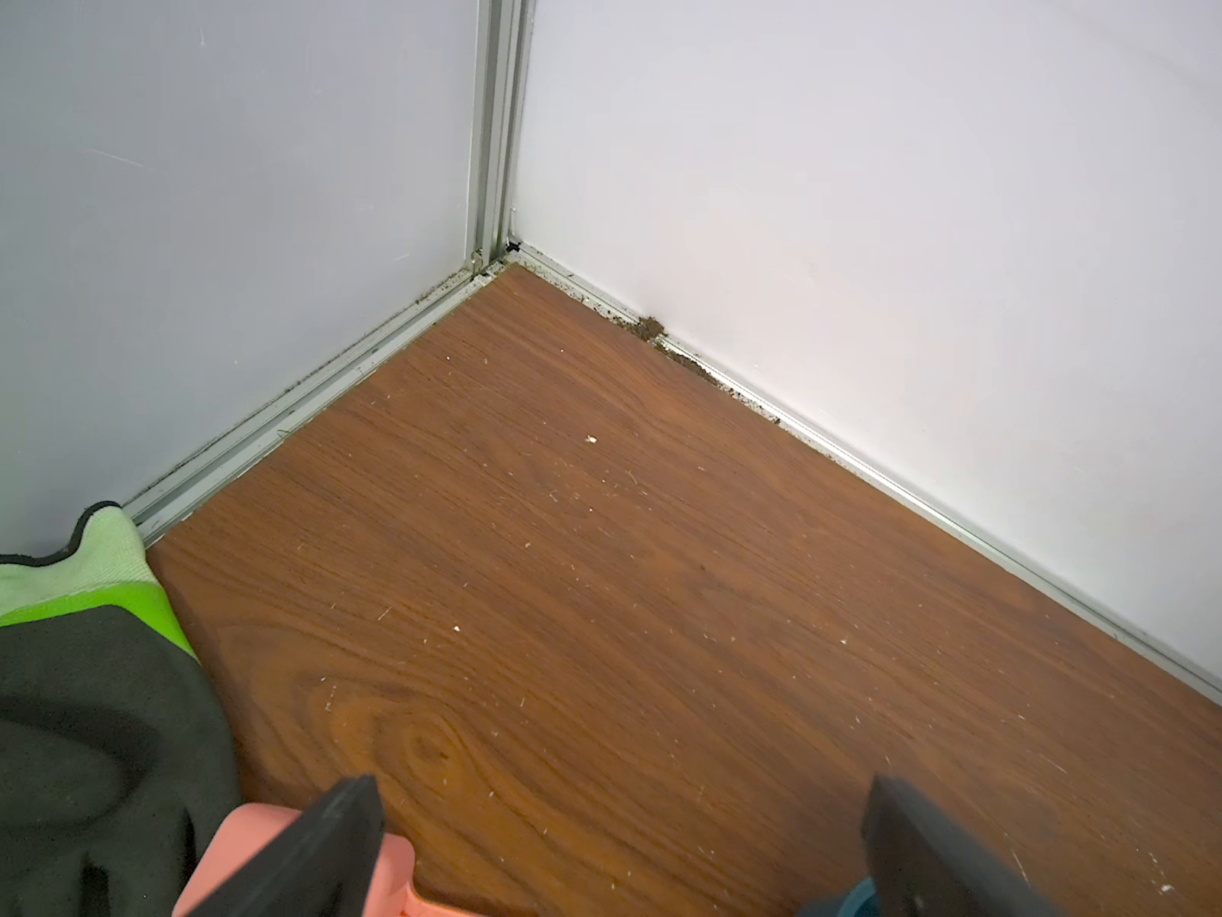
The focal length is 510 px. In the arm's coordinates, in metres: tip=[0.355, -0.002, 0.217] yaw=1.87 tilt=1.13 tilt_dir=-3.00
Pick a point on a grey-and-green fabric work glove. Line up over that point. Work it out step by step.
Grey-and-green fabric work glove: at (59, 715)
Spot straight below the gripper: (478, 848)
Gap right in the picture ≈ -0.190 m
Gap up in the picture ≈ 0.043 m
Picture right, in the arm's axes = (cos(yaw), sin(yaw)) = (cos(1.87), sin(1.87)) = (-0.295, 0.956)
Picture up, in the arm's axes = (-sin(yaw), cos(yaw)) = (-0.956, -0.295)
Move = gap right × picture right + gap up × picture up = -0.190 × (-0.295, 0.956) + 0.043 × (-0.956, -0.295) = (0.015, -0.194) m
Goal = tip + move = (0.355, -0.002) + (0.015, -0.194) = (0.370, -0.196) m
Distance to move = √(0.015² + (-0.194)²) = 0.195 m
Lined up before the move (within 0.02 m)? 0.195 ≥ 0.02, so no
